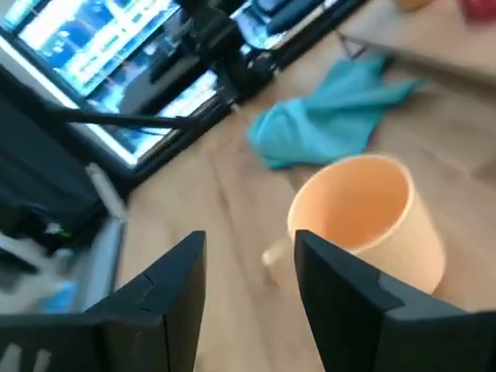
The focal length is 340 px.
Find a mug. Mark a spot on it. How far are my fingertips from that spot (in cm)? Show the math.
Where the fingertips would meet: at (255, 243), depth ~ 10.9 cm
Mug: at (367, 227), depth ~ 25.9 cm
Ahead = object depth - fingertip depth = 25.9 - 10.9 = 15.0 cm
Right of the fingertips ~ 10.1 cm
Down from the fingertips ~ 1.4 cm
Total distance = sqrt(ahead**2 + right**2 + down**2) = sqrt(15.0**2 + 10.1**2 + 1.4**2) = 18.1 cm
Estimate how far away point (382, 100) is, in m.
0.393
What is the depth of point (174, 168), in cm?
69.7
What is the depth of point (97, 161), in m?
0.713
